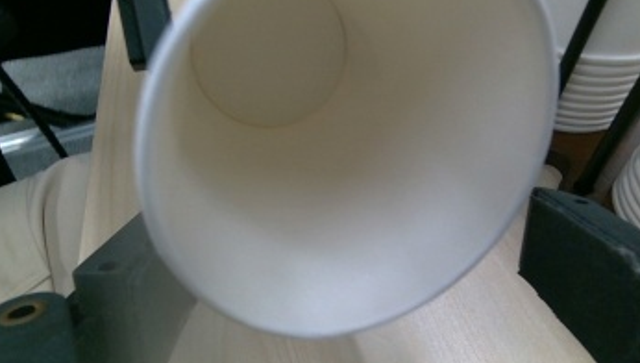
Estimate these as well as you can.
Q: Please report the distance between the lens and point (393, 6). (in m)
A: 0.106 m.
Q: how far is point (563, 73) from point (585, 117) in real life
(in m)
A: 0.036 m.
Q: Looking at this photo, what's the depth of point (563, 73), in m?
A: 0.176 m.
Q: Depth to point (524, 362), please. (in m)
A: 0.148 m.
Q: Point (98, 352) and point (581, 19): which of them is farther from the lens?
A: Point (581, 19).
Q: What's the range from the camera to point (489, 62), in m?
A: 0.075 m.
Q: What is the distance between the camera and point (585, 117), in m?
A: 0.197 m.
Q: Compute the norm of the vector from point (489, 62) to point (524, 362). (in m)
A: 0.125 m.
